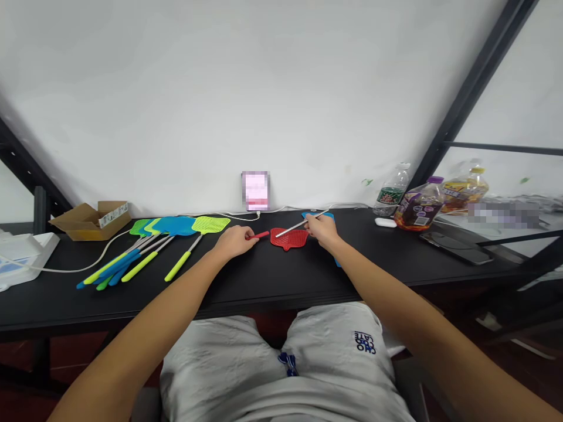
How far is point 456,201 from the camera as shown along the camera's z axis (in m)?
0.671

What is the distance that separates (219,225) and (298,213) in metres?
0.299

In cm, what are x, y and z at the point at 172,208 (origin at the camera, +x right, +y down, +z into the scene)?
(-37.4, -1.0, 62.0)

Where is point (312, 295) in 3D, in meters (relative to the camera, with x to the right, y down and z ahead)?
(0.065, 0.233, 0.392)

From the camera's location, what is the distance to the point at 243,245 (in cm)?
41.4

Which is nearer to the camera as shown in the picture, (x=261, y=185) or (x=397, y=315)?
(x=397, y=315)

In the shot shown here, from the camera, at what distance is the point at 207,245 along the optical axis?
0.476 m

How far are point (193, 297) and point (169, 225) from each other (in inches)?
13.19

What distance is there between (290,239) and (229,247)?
0.552 feet

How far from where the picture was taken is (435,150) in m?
0.620

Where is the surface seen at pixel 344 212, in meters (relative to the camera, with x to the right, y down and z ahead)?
(0.237, 0.007, 0.720)

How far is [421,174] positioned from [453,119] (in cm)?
21.3

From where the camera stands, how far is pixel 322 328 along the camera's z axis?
42.8 centimetres

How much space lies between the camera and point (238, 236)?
0.415m

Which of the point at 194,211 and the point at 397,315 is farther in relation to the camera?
the point at 194,211

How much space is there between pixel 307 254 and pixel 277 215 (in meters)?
0.261

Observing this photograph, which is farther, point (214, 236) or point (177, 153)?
point (177, 153)

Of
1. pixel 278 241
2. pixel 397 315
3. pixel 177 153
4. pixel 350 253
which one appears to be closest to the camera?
pixel 397 315

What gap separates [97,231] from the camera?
45.6 cm

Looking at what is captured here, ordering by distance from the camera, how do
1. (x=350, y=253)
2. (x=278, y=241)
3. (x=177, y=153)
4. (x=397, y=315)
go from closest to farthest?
(x=397, y=315), (x=350, y=253), (x=278, y=241), (x=177, y=153)

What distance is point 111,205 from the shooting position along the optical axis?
559 mm

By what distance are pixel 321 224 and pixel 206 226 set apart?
335mm

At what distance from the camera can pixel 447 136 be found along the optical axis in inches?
23.28
